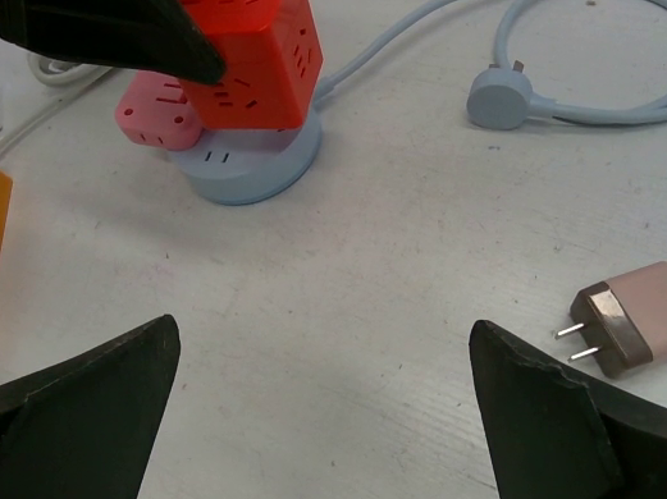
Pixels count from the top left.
remaining gripper advance to the red cube socket:
6 inches
lateral correction for the plug @ <638, 319>:
Right
